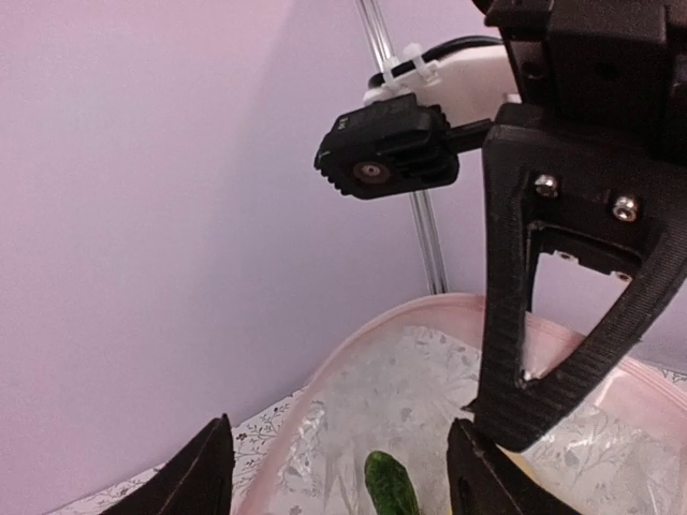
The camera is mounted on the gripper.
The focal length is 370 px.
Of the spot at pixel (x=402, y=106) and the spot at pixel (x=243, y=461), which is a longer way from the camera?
The spot at pixel (x=243, y=461) is further away.
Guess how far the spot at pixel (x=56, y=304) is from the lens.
The camera is 16.5 inches from the spot at pixel (x=56, y=304).
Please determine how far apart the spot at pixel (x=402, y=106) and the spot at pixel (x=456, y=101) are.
Looks like 0.8 inches.
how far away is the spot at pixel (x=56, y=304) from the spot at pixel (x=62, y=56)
Straight line: 14.4 inches.
